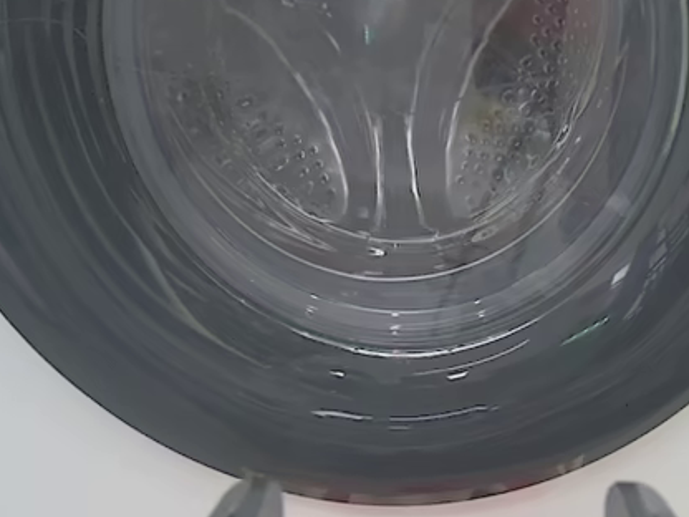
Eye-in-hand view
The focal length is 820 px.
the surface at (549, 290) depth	18.9 in
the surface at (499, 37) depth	17.7 in
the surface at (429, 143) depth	18.7 in
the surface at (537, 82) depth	17.9 in
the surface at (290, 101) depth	18.4 in
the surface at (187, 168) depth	18.6 in
